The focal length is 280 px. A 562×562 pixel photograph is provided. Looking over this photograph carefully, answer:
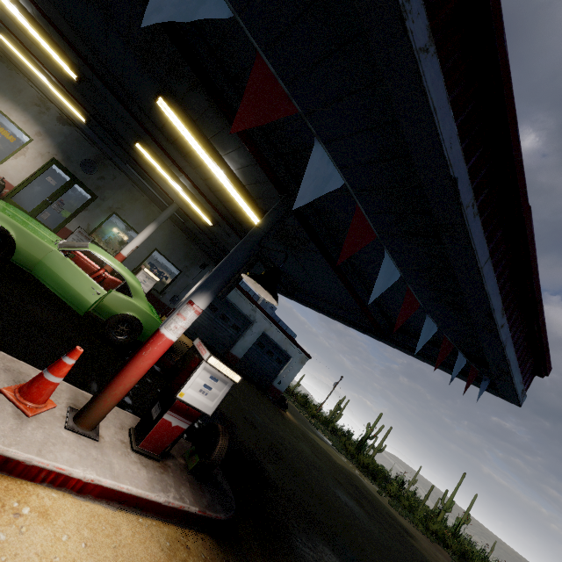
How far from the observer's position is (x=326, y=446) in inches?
976

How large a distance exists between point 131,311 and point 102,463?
4424mm

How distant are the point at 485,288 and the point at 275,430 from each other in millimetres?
11945

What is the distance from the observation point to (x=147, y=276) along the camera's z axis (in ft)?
32.3

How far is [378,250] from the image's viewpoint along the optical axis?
13.1 ft

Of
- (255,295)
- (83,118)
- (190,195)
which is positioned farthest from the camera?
(255,295)

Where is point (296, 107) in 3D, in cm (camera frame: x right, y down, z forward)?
(8, -94, 152)

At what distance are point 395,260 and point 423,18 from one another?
2712 millimetres

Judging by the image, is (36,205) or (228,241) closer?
(228,241)

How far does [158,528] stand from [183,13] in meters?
4.49

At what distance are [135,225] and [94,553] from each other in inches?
498

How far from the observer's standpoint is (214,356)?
12.6 ft

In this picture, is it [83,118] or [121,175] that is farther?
[121,175]

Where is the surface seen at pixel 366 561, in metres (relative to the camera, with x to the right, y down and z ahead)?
(2.14, 7.02, 7.04)

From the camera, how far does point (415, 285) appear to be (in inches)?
159

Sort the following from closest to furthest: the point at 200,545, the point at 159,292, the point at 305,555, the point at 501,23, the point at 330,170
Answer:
the point at 330,170 < the point at 501,23 < the point at 200,545 < the point at 305,555 < the point at 159,292

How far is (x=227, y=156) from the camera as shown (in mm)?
4887

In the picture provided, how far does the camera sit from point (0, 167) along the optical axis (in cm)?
1026

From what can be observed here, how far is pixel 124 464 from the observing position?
3.29 meters

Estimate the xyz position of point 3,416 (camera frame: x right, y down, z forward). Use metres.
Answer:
(-2.61, 1.28, 2.64)

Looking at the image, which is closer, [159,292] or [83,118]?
[83,118]

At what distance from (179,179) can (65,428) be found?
6808 mm

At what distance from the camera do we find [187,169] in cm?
655
